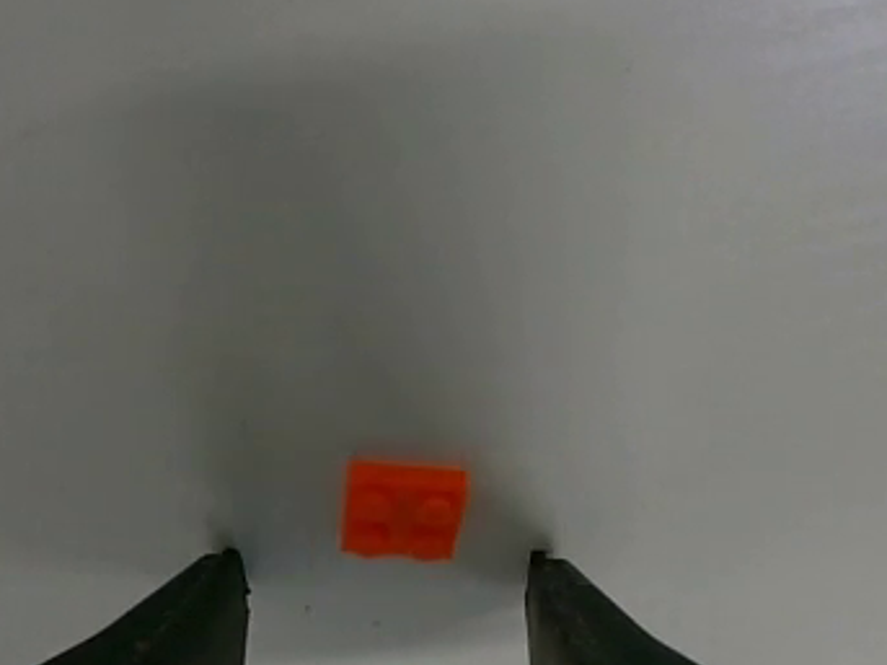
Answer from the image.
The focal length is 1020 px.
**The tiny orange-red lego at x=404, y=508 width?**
About 1.6 centimetres, judging by the image.

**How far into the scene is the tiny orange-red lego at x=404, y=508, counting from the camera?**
The tiny orange-red lego at x=404, y=508 sits about 13.7 centimetres away.

